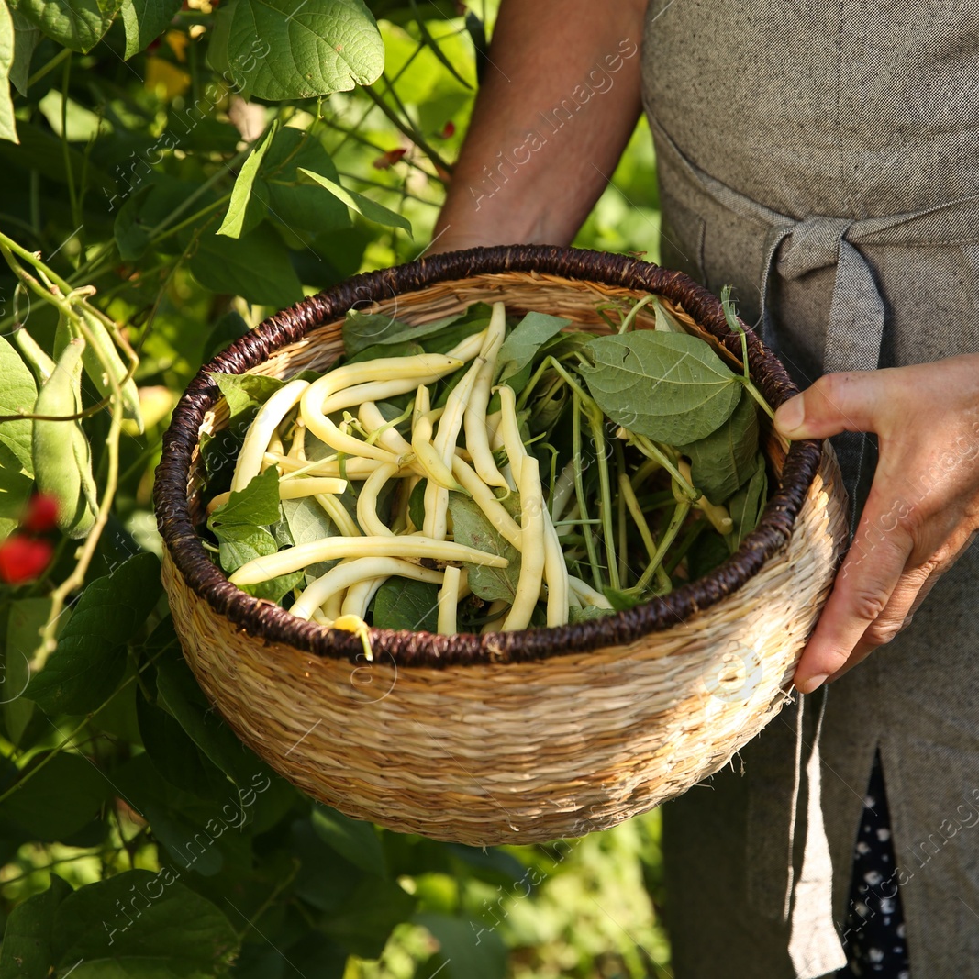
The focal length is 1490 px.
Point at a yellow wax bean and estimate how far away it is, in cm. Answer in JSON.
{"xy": [358, 550], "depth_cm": 70.9}
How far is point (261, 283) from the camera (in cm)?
82.5
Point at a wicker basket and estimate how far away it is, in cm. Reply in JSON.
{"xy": [502, 687], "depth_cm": 61.6}
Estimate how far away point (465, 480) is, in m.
0.738
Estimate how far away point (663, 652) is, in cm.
62.6
